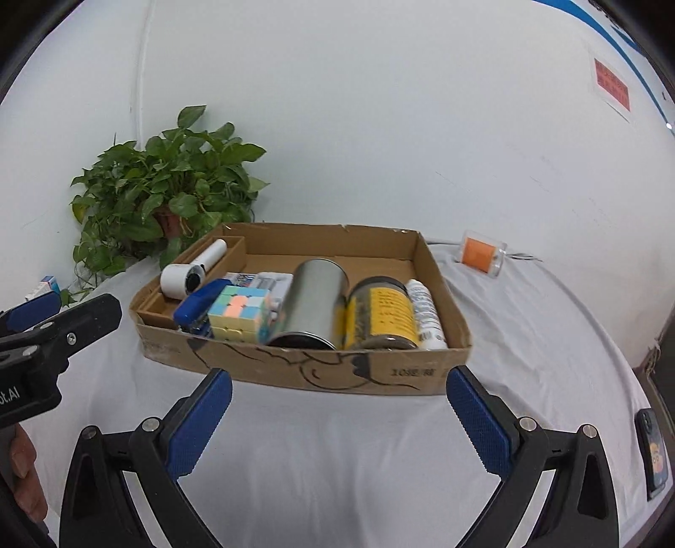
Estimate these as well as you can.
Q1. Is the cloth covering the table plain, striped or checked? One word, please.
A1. Plain

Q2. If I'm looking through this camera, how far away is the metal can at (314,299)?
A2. Roughly 33.8 centimeters

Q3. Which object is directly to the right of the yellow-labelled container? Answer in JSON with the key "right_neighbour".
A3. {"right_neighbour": "white bottle"}

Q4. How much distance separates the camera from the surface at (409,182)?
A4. Roughly 63.2 centimeters

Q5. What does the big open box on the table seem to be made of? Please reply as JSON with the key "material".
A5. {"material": "cardboard"}

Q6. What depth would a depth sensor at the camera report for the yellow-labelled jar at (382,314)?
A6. Roughly 31.8 centimeters

